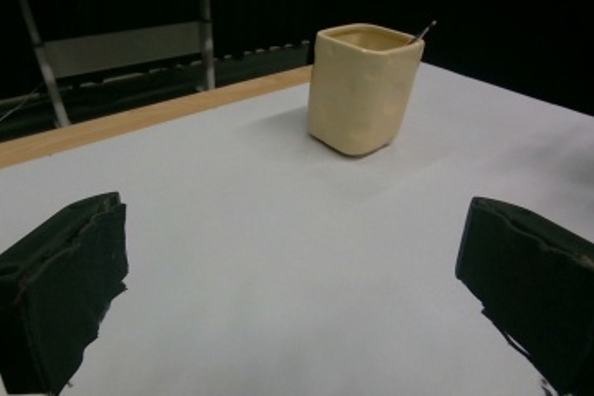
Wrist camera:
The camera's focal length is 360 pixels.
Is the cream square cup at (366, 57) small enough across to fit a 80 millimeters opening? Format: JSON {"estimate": false}
